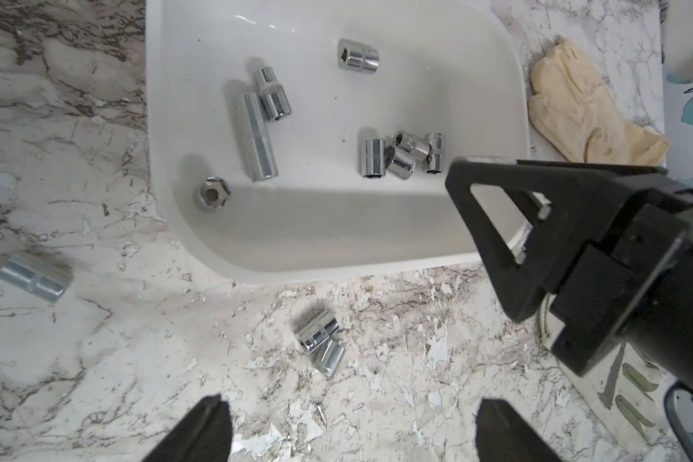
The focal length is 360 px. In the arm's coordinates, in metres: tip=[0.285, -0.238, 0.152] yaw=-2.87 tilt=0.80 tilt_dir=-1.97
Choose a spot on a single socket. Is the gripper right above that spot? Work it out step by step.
Single socket: at (34, 277)
Going straight down, the gripper lands at: (224, 329)
Gap right in the image ≈ -0.087 m
Gap up in the image ≈ 0.031 m
Image right, in the arm's axes = (cos(yaw), sin(yaw)) = (cos(-2.87), sin(-2.87)) = (-0.963, -0.268)
Image up, in the arm's axes = (-sin(yaw), cos(yaw)) = (0.268, -0.963)
Move = gap right × image right + gap up × image up = -0.087 × (-0.963, -0.268) + 0.031 × (0.268, -0.963) = (0.092, -0.007) m
New position = tip + move = (0.285, -0.238) + (0.092, -0.007) = (0.377, -0.245) m
Length of the move = √(0.092² + (-0.007)²) = 0.092 m
Lined up (within 0.02 m)? 0.092 ≥ 0.02, so no
